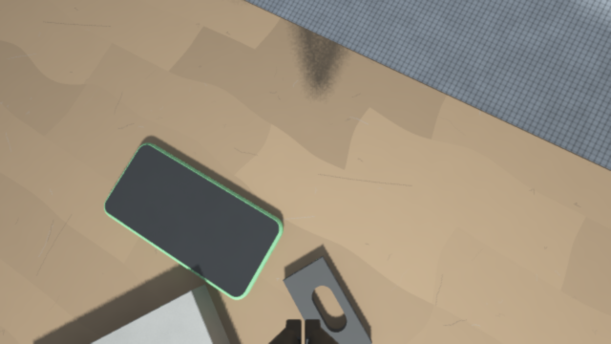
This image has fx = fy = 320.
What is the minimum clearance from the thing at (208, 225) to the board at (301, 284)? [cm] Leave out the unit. 2
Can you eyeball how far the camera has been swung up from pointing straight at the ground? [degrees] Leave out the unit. 11
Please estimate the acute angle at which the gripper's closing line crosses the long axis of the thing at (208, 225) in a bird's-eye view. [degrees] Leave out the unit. 30
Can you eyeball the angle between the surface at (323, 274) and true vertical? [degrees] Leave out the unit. 90
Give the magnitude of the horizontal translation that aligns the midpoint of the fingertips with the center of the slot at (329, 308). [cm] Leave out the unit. 2
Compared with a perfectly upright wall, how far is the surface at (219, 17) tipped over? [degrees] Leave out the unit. 90
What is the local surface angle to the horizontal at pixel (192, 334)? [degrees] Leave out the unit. 0
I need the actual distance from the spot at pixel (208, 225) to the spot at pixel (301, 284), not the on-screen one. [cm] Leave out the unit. 8
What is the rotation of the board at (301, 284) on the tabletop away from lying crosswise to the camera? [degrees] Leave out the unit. 60
